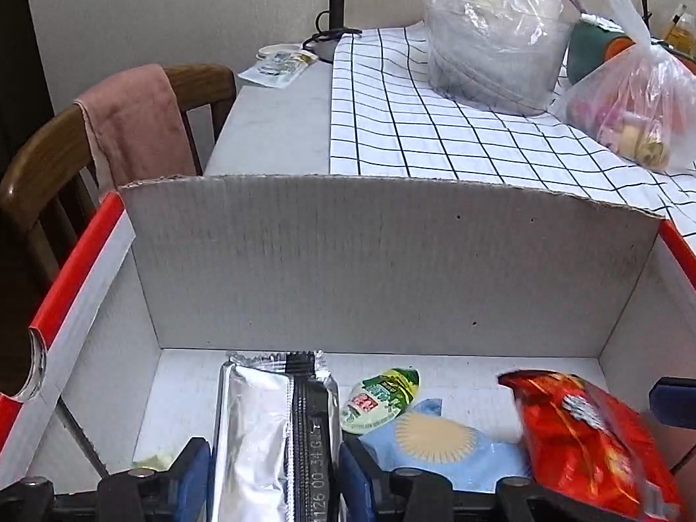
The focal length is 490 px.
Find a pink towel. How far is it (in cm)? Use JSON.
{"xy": [135, 128], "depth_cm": 61.5}
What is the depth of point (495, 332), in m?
0.255
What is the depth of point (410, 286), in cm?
24.1
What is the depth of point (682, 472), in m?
0.162
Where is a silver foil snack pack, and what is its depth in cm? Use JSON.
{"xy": [277, 512], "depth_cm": 11.6}
